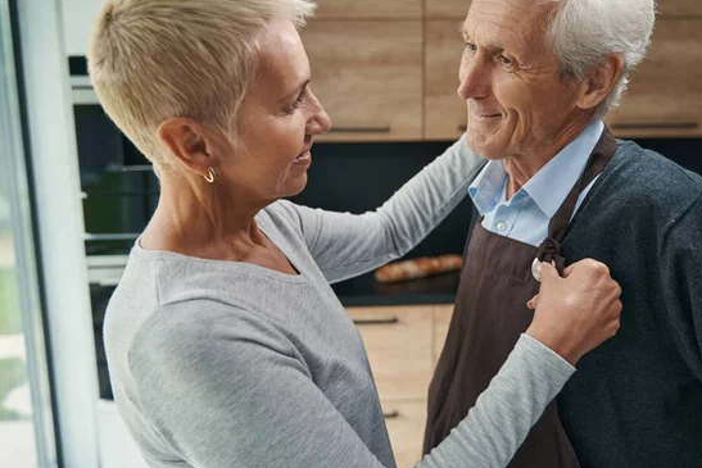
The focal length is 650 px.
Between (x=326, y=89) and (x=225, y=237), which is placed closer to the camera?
(x=225, y=237)

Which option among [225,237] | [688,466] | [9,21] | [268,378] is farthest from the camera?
[9,21]

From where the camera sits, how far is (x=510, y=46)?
980mm

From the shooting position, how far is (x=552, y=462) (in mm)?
1052

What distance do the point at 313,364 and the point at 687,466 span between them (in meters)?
0.65

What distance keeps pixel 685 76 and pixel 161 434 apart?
234 centimetres

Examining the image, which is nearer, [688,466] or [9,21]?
[688,466]

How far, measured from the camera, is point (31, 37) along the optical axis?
85.0 inches

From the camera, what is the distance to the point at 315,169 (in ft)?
9.24

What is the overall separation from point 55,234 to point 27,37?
66cm

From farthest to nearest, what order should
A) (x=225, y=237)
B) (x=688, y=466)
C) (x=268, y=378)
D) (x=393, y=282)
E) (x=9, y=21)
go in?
(x=393, y=282)
(x=9, y=21)
(x=688, y=466)
(x=225, y=237)
(x=268, y=378)

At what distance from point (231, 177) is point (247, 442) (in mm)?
324

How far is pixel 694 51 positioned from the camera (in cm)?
237

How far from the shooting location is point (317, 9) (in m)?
2.34

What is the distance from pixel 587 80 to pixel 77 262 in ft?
6.27

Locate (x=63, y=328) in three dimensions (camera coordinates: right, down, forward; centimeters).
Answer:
(-104, 34, 238)

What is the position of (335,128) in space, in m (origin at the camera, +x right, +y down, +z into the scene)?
(-0.06, -0.40, 2.45)

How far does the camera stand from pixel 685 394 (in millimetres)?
1010

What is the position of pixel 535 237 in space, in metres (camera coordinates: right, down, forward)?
(0.31, 0.01, 1.09)

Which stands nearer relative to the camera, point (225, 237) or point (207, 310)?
point (207, 310)

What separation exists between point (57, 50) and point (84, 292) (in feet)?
2.75

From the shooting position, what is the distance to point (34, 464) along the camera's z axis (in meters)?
2.46

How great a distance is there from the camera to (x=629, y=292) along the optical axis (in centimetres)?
96
